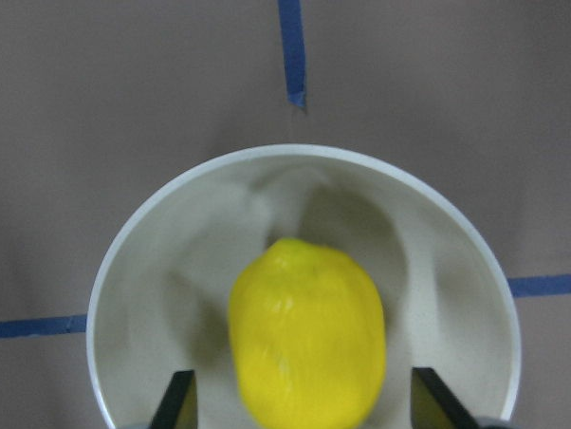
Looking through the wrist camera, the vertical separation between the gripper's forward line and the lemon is 1.4 cm up.
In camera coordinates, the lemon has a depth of 16.6 cm.
